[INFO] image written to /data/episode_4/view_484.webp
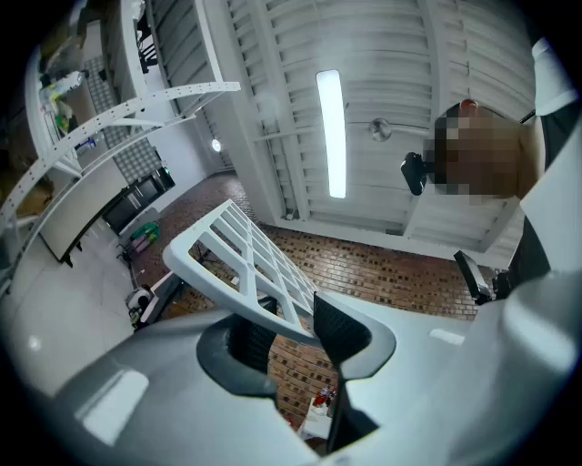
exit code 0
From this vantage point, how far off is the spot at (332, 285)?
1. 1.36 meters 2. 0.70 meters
1
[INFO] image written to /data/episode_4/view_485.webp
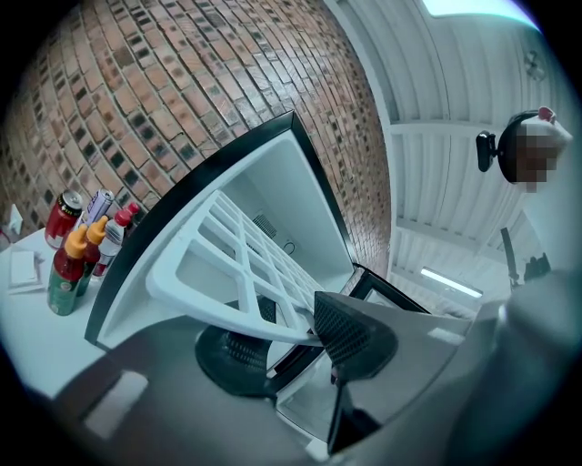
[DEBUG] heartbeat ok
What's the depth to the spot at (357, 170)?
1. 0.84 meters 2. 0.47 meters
1
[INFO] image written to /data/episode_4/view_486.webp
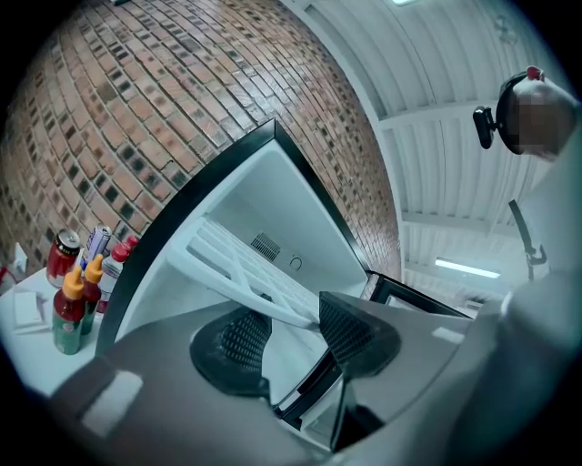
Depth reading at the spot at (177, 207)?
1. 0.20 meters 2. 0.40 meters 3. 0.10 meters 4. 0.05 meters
3
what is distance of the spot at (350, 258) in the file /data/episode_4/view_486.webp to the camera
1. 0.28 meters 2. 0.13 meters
1
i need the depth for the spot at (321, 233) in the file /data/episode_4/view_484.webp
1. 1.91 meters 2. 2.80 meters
1
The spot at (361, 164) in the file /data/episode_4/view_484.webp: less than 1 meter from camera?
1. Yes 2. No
2
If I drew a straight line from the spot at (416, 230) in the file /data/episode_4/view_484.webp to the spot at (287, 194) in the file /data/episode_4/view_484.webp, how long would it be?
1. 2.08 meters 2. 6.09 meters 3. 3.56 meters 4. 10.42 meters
1
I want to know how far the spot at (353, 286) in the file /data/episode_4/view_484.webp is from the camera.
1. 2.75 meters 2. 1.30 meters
2
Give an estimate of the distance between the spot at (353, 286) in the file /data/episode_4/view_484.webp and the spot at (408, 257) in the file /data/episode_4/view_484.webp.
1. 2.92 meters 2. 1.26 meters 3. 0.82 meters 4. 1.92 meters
3
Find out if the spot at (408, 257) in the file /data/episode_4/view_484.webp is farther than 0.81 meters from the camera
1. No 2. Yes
2
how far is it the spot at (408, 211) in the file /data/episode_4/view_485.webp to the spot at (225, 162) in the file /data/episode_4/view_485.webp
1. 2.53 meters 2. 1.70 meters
1
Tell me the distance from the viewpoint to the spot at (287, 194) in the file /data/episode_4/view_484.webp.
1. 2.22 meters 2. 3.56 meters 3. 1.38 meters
1
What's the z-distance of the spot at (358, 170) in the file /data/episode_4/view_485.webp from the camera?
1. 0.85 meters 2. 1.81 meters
1
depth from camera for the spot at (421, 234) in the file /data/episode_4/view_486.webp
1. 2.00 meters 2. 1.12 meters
1
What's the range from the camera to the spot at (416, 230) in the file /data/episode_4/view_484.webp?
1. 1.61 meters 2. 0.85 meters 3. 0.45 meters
1
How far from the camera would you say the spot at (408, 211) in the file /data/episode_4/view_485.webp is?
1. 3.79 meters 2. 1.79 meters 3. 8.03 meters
2
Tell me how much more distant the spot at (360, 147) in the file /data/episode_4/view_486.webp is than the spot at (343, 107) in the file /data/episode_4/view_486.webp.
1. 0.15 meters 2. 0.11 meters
1
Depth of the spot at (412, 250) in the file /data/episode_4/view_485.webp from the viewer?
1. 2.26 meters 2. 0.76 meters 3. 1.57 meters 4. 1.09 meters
1
